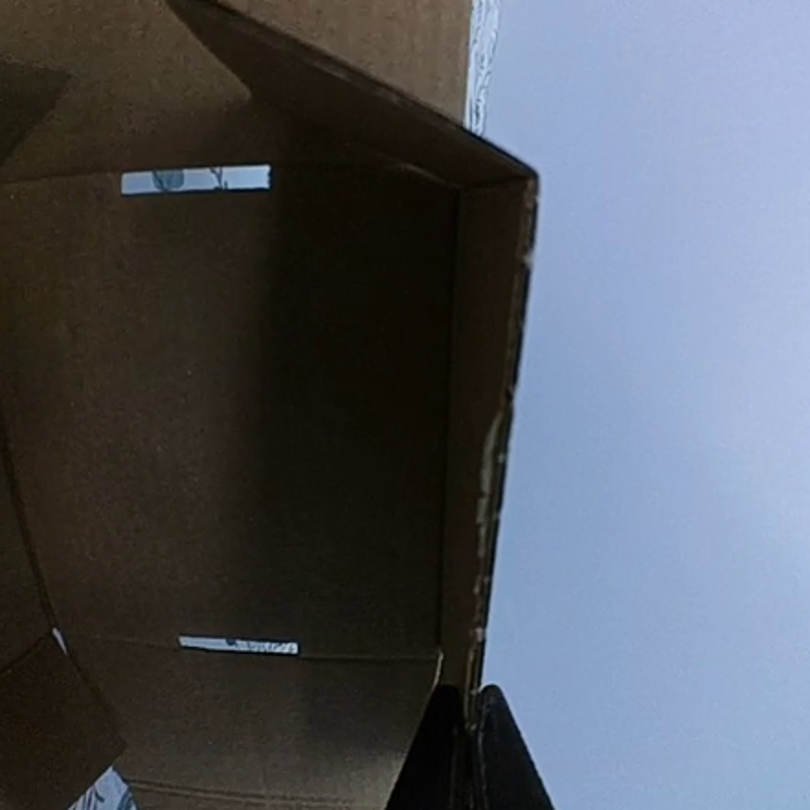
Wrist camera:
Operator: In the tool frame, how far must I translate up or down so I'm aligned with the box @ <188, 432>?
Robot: 30 millimeters up.
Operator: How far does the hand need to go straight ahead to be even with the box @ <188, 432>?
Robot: Approx. 39 millimeters.
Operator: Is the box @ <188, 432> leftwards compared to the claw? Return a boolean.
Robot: True
